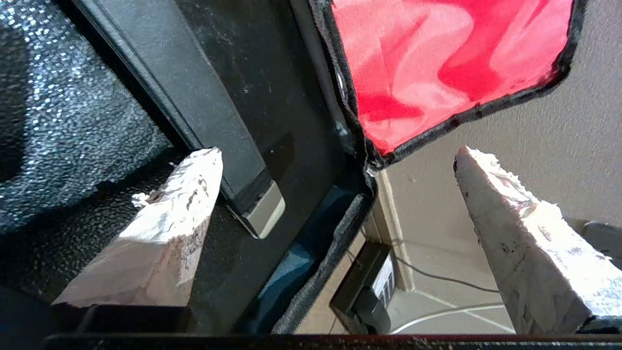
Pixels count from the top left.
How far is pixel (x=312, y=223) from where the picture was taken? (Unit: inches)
The depth is 8.8 in.
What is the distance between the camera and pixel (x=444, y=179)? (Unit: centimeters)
It's about 44.7 cm away.
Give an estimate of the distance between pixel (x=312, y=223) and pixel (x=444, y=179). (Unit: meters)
Roughly 0.293 m in a straight line.
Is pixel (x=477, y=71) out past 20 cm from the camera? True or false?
true
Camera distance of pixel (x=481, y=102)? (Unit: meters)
The camera is 0.258 m from pixel (x=481, y=102).
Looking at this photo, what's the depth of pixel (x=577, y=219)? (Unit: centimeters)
Roughly 36.9 cm from the viewpoint.
